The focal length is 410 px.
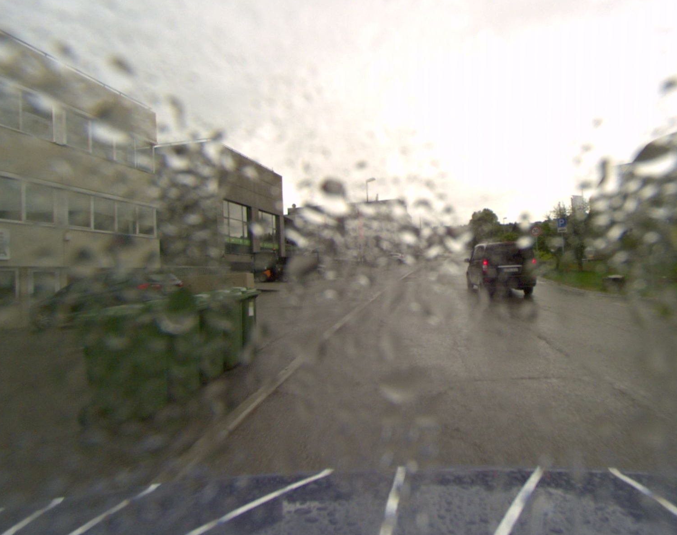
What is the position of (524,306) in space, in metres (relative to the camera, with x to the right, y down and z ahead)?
(5.46, 1.15, 11.31)

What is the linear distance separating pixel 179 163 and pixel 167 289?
18.5 m

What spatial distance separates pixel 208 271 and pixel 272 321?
15.9 metres

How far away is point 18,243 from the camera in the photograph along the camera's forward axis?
1618 centimetres

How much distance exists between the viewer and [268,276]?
27159 millimetres

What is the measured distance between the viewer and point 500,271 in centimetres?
1225

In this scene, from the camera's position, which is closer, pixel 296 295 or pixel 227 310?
pixel 227 310

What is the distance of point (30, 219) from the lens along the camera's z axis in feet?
58.9

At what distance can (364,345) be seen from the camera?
779cm

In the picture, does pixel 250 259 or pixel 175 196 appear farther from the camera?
pixel 250 259

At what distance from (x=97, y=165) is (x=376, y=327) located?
1569 cm

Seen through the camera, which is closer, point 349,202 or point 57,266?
point 57,266

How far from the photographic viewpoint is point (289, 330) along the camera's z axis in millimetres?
9583

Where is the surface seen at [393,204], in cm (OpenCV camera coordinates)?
(1110, -1196, 7755)

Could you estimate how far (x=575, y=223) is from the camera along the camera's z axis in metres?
22.3

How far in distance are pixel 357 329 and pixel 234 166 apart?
75.3 feet

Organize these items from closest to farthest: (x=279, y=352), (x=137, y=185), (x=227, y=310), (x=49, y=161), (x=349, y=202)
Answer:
1. (x=227, y=310)
2. (x=279, y=352)
3. (x=49, y=161)
4. (x=137, y=185)
5. (x=349, y=202)

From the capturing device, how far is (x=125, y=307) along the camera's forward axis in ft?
38.2

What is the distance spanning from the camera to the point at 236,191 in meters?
29.6

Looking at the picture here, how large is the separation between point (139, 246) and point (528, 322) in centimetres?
1853

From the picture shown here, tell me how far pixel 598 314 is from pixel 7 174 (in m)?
19.2

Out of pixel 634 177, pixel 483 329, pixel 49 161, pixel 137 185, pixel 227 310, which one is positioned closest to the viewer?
pixel 227 310

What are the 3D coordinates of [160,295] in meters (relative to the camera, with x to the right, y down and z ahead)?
(-4.52, 0.73, 11.72)
